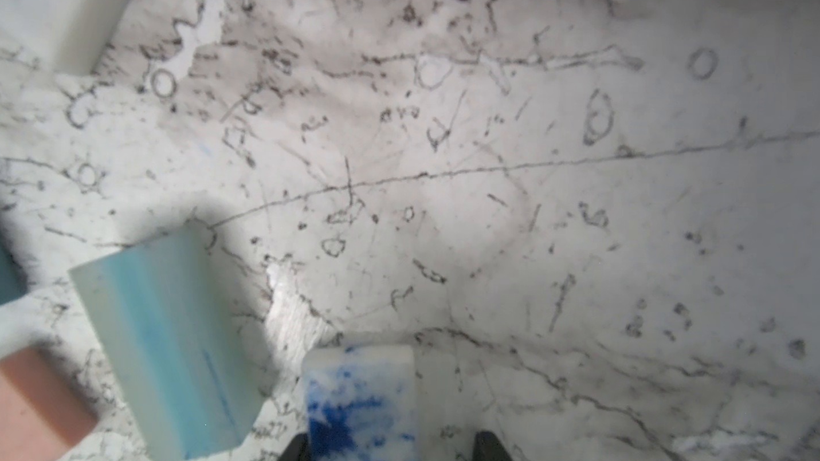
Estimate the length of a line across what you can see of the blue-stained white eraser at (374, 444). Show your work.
Physical span ≈ 2.3 cm
Opposite edges: (310, 448), (417, 443)
Span in pixels = sqrt((417 - 310)^2 + (448 - 443)^2) = 107 px
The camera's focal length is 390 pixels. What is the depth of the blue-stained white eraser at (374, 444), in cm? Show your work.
Distance from the camera = focal length * physical span / span in pixels = 390 * 2.3 / 107 = 8.4 cm
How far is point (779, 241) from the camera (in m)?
0.09
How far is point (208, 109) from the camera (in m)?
0.08
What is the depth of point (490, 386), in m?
0.09
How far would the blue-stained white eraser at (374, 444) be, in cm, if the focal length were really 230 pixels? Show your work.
Distance from the camera = focal length * physical span / span in pixels = 230 * 2.3 / 107 = 4.9 cm
